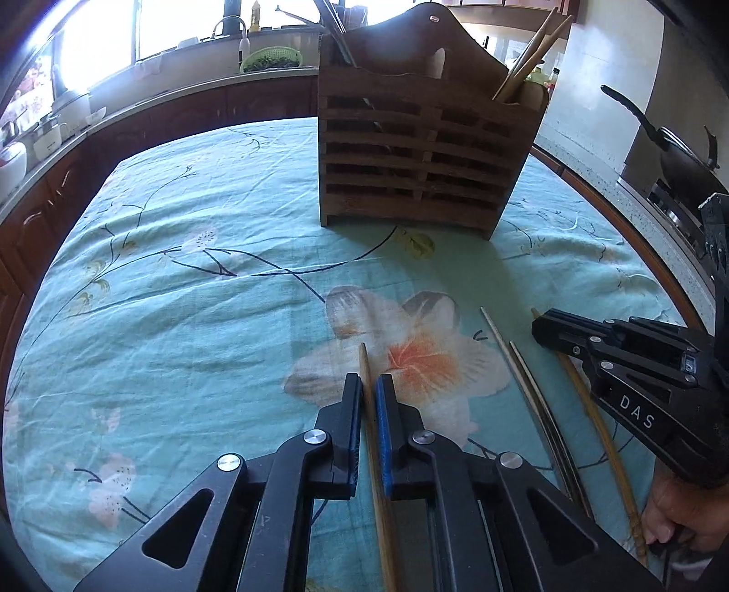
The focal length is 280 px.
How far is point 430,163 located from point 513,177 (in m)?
0.070

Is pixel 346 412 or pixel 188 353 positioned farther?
pixel 188 353

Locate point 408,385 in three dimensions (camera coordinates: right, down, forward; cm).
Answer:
(2.2, 3.9, 14.3)

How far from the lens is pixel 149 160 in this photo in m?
0.299

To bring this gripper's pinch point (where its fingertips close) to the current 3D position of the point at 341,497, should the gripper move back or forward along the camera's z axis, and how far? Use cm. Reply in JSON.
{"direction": "back", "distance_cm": 6.9}

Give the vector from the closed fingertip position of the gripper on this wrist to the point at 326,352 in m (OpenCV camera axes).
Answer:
(-0.021, -0.012, 0.019)

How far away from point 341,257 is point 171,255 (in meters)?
0.135

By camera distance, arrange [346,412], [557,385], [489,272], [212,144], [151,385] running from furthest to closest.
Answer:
[212,144] → [489,272] → [557,385] → [151,385] → [346,412]

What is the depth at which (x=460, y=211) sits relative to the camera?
0.213 metres

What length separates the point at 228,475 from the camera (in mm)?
53

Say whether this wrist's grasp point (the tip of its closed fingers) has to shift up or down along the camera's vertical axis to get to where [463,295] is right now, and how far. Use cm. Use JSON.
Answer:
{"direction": "up", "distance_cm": 4.5}

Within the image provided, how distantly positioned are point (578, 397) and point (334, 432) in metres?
0.170

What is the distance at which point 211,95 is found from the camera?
30.83 inches

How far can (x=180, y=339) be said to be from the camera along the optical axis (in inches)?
5.54

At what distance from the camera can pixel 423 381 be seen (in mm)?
146

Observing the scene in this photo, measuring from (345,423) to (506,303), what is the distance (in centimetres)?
15.7

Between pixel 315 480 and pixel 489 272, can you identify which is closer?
pixel 315 480

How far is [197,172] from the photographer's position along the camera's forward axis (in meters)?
0.265

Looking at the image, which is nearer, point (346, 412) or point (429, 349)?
point (346, 412)

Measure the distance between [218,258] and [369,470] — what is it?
0.168m

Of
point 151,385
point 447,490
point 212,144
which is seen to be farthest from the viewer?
point 212,144

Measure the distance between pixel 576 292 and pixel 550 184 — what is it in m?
0.280

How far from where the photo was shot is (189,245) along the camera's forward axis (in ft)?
0.618

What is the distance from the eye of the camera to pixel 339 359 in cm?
14.8

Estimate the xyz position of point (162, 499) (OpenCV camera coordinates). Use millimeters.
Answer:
(-98, 91, 86)

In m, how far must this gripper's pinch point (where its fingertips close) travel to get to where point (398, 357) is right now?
0.030

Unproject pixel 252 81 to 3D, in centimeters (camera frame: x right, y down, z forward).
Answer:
(-46.8, -93.5, 80.7)
